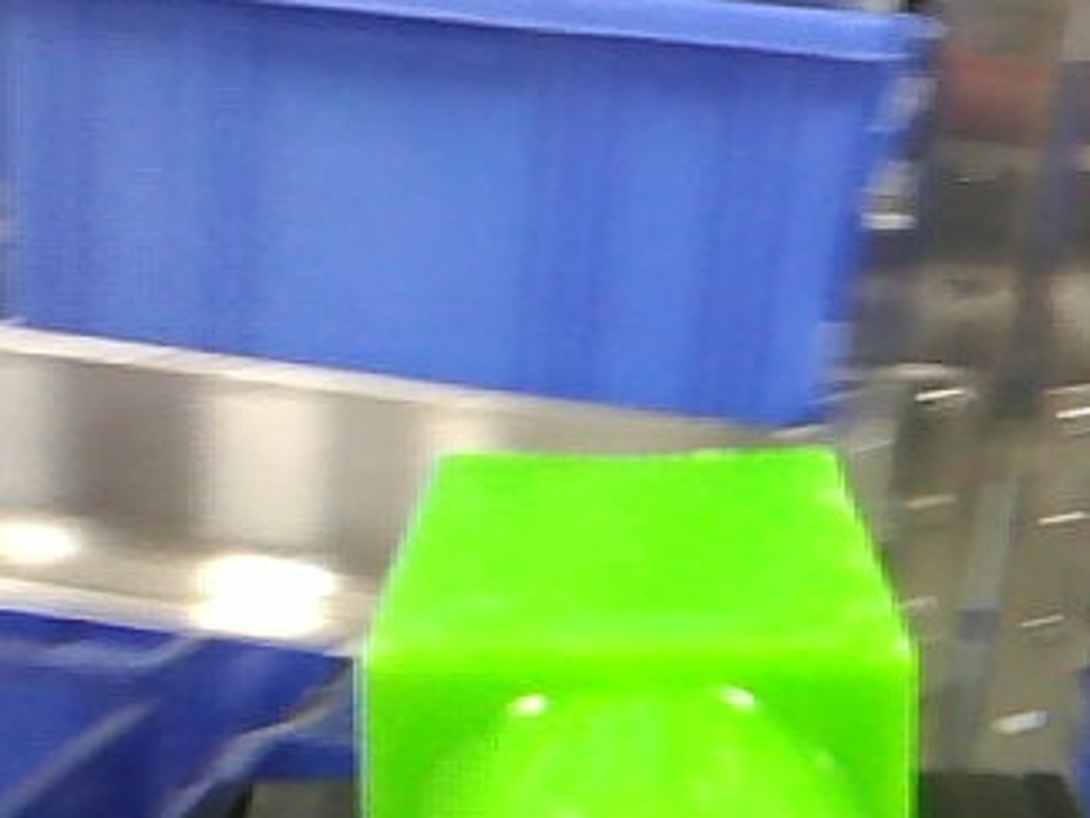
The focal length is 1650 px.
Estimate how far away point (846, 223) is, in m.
0.644
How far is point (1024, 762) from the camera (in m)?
0.714
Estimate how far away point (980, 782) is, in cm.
11.0
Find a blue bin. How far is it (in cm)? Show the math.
Location: (529, 186)
Opposite edges: (10, 145), (855, 222)
Span in the image = √((855 - 10)² + (222 - 145)²) = 849 px
Real span ≈ 34.3 cm
Distance = focal length · real span / span in the image = 1650 · 34.3 / 849 = 66.7 cm
